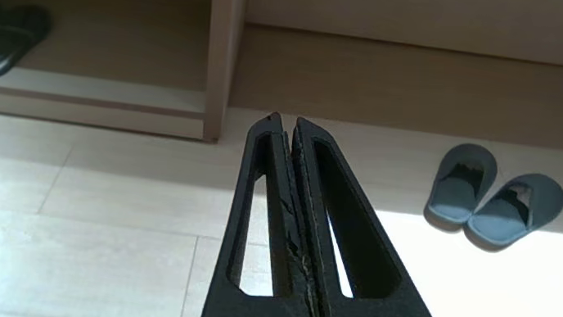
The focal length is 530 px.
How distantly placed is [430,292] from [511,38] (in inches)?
35.08

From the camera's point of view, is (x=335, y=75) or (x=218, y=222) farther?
(x=335, y=75)

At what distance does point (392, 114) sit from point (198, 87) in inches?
18.42

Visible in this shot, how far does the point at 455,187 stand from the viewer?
3.567 ft

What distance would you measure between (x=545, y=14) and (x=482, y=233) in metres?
0.758

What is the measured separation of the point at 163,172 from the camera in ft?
3.404

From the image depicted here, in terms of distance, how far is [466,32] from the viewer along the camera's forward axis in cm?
149.5

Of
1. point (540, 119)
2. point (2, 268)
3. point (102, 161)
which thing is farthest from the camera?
point (540, 119)

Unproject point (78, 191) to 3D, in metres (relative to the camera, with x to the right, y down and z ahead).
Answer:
(-0.383, 0.061, 0.970)

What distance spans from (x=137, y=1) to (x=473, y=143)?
90.7 cm

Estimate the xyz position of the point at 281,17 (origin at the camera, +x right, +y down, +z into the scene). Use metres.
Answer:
(-0.004, -0.398, 1.494)

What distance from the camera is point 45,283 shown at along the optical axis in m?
0.820

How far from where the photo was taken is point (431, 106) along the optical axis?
1321 mm

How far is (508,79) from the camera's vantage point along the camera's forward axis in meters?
1.457

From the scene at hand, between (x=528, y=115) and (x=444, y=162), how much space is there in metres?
0.338

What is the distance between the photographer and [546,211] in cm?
108.0

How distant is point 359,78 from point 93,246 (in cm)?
79.5

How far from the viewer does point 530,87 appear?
57.08 inches

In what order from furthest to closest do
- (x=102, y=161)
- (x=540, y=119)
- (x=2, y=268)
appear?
(x=540, y=119)
(x=102, y=161)
(x=2, y=268)

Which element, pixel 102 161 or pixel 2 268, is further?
pixel 102 161

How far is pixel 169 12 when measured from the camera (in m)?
1.338

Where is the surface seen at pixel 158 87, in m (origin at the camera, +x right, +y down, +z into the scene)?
(-0.265, -0.152, 1.114)
